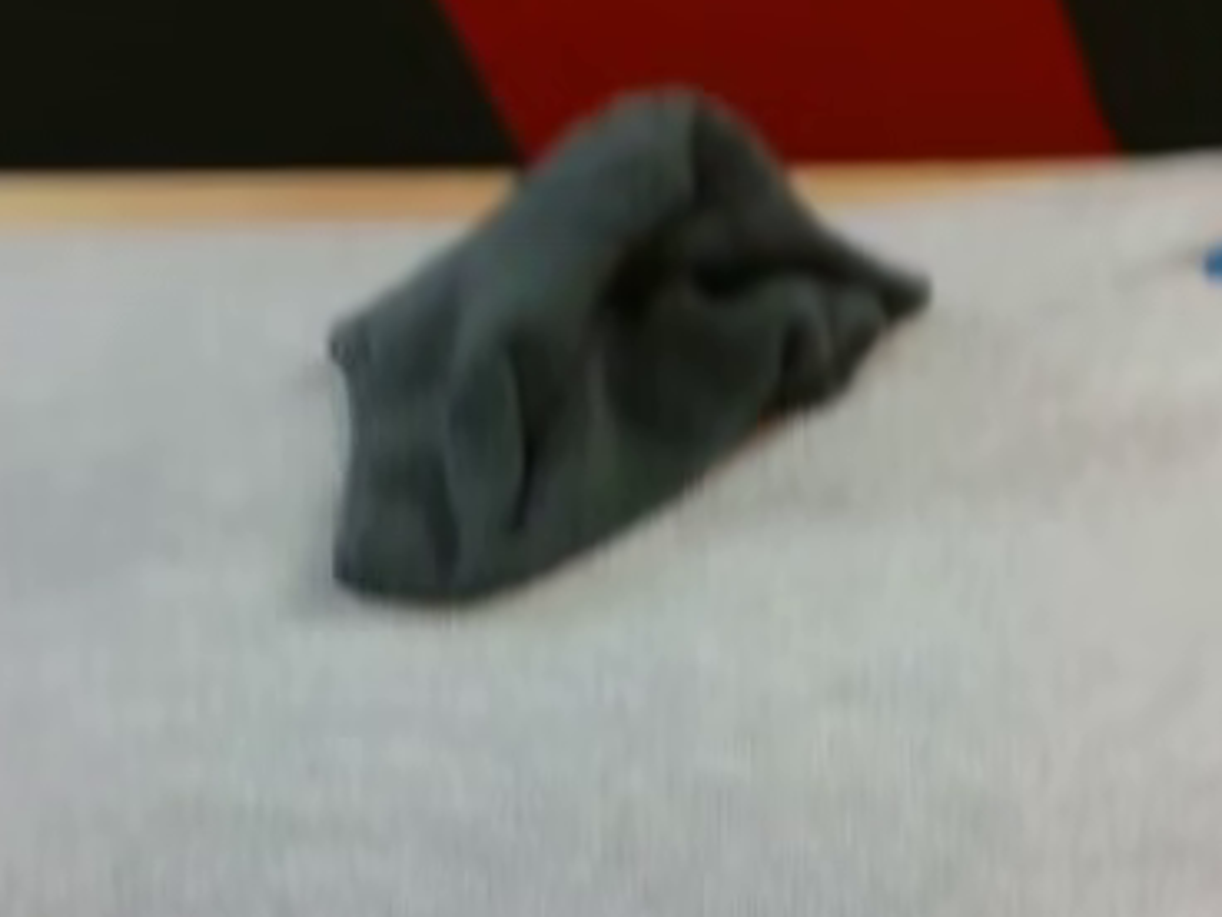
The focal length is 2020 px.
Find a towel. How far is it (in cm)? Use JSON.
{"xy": [652, 300], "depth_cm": 58.3}
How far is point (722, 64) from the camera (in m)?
0.871
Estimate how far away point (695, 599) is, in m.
0.554
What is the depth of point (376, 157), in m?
0.923
